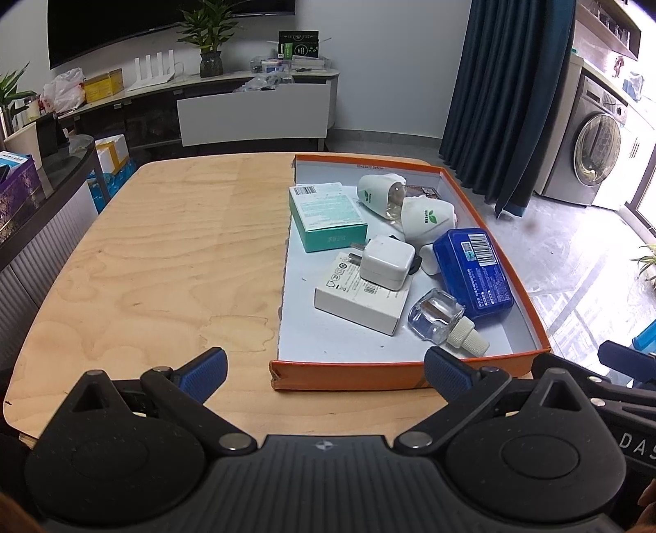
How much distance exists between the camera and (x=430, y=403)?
219 millimetres

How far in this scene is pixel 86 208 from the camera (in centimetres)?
52.2

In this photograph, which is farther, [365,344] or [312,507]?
[365,344]

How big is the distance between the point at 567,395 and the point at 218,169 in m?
0.54

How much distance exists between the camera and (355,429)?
205 mm

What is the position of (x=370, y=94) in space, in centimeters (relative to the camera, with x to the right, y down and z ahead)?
(23.7, -100.6, 142.3)

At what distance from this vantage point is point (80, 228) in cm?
48.2

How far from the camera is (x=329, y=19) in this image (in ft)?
3.58

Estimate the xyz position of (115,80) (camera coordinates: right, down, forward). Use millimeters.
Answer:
(-1037, -982, 987)

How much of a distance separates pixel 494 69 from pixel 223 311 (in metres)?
1.45

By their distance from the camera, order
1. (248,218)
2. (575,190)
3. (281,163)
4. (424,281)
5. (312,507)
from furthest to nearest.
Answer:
1. (575,190)
2. (281,163)
3. (248,218)
4. (424,281)
5. (312,507)

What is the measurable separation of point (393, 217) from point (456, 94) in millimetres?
1448

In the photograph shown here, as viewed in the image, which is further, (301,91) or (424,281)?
(301,91)

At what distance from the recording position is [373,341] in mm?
256

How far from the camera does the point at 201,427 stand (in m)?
0.06

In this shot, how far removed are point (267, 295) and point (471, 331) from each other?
188 mm

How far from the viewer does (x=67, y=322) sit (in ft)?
0.78

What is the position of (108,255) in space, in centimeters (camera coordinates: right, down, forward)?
(-27.5, -3.1, 31.4)

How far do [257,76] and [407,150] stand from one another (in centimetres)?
95.2

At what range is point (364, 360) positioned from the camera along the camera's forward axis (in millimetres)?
244

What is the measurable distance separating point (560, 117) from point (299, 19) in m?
1.43

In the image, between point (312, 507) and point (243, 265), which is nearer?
point (312, 507)

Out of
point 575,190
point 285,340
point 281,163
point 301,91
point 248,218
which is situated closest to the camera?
point 285,340
